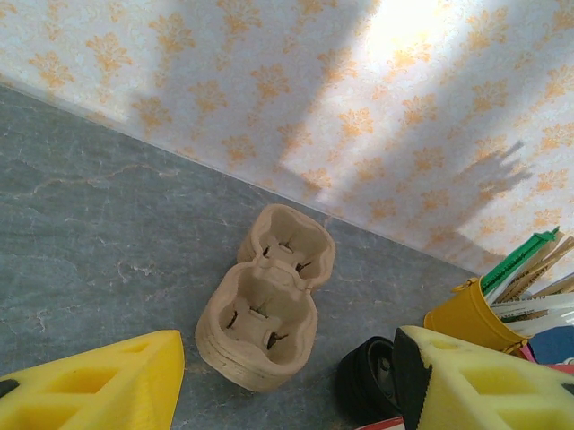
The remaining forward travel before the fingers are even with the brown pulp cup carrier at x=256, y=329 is 21.4cm.
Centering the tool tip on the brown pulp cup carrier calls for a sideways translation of 3.3cm to the left.
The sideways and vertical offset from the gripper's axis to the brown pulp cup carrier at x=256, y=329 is 3.3cm to the left and 19.8cm down.
